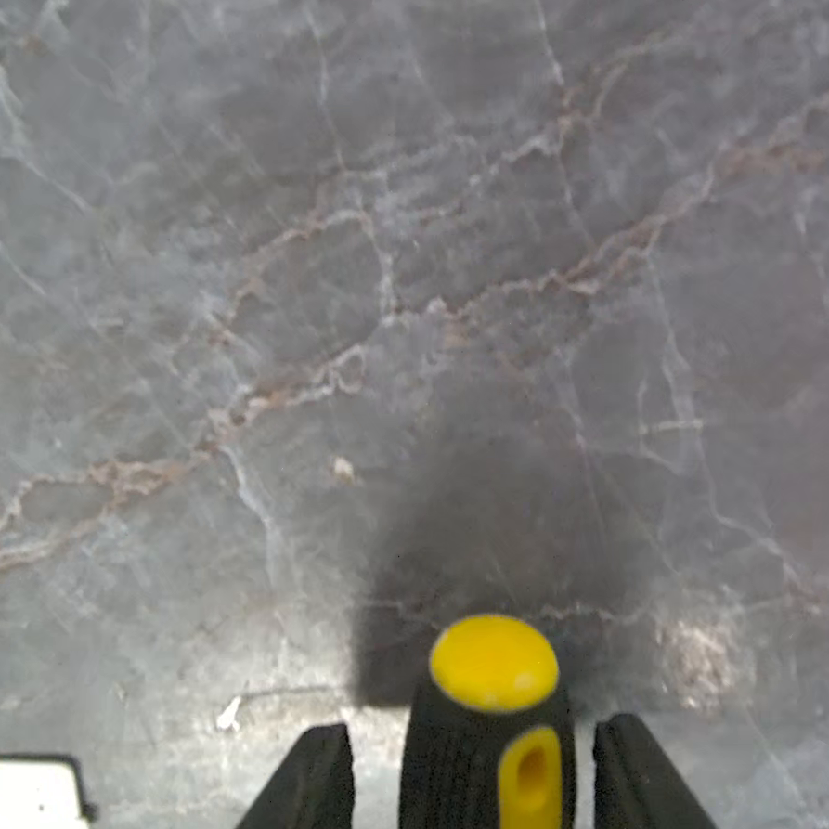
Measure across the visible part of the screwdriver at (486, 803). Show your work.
Real span ≈ 2.4 cm
Edge pixels: (399, 803), (575, 803)
Span in the image = 575 - 399 = 176 px
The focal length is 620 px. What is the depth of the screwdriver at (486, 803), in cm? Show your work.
Distance = focal length × real span / span in the image = 620 × 2.4 / 176 = 8.5 cm
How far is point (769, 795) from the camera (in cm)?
10.7
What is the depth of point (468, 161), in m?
0.09
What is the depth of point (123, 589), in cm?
10.7
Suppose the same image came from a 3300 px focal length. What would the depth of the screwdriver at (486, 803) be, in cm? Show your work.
Distance = focal length × real span / span in the image = 3300 × 2.4 / 176 = 45.0 cm
